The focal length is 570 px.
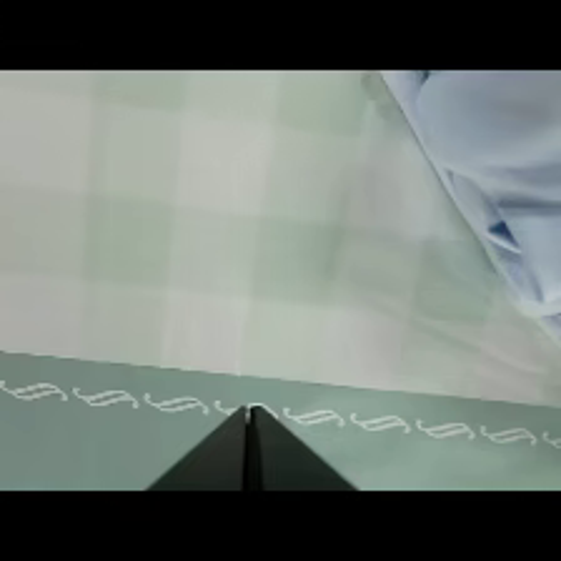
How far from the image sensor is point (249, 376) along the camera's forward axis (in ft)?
0.983

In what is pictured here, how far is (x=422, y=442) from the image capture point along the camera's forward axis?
0.313 meters

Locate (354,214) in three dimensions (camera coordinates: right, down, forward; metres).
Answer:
(0.054, -0.047, 0.277)

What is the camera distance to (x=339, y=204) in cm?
27.6

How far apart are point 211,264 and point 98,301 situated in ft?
0.194

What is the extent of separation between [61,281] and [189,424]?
0.099 m

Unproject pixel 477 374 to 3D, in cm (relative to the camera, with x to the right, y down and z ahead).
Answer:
(12.4, 3.3, 30.4)

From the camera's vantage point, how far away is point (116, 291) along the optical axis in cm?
28.3

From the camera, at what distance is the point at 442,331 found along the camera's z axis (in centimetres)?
29.7

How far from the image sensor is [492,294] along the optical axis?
0.959 ft

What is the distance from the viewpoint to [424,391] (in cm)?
30.6

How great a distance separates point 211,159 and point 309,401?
134 mm

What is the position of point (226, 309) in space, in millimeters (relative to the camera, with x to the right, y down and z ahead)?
(-9, -1, 288)

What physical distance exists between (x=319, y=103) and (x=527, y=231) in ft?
0.397

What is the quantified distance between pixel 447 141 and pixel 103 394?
8.30 inches

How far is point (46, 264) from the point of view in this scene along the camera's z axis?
27.8 cm

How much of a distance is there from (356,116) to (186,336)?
0.134m

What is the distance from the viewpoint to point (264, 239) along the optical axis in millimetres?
279
